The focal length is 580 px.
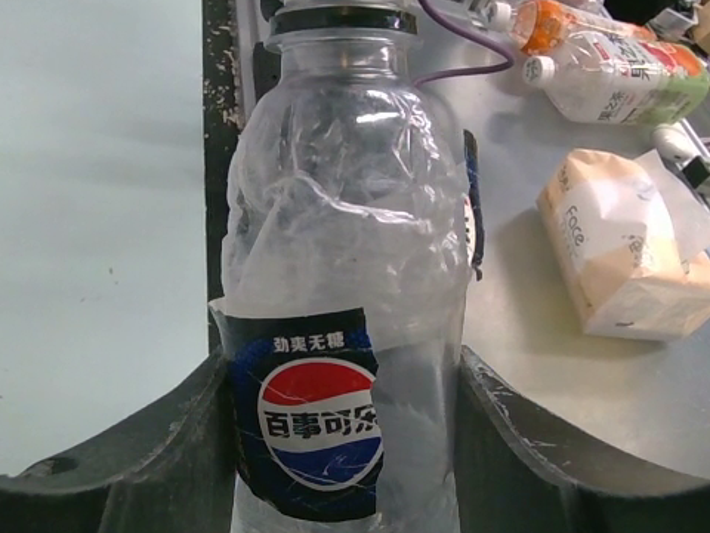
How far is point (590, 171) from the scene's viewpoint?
0.456 meters

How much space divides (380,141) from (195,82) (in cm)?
40.8

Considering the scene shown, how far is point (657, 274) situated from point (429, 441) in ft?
1.128

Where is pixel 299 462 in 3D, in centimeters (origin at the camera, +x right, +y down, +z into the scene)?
(-1.1, 3.8, 11.2)

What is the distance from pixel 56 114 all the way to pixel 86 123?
0.064ft

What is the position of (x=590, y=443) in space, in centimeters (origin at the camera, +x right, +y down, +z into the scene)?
(3.5, 2.7, 8.5)

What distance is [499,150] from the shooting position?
0.561 metres

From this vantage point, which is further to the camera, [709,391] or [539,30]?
[539,30]

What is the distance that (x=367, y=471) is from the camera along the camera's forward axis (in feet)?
0.371

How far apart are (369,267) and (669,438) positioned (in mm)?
398

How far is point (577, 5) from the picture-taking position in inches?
29.34

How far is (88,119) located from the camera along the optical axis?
1.330 ft

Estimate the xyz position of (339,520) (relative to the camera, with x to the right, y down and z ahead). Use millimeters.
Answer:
(-3, 52, 117)

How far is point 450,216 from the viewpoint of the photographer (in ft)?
0.364

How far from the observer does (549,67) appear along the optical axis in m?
0.596

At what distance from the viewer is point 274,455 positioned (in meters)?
0.113

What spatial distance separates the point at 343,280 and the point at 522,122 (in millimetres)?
558

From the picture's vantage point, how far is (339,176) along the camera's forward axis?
10.5 cm

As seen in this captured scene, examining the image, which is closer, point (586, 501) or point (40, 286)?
point (586, 501)

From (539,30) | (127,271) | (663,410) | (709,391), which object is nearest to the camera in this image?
(127,271)

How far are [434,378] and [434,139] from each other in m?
0.046

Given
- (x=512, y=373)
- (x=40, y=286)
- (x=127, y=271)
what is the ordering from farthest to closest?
(x=512, y=373), (x=127, y=271), (x=40, y=286)

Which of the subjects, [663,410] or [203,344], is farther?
[663,410]
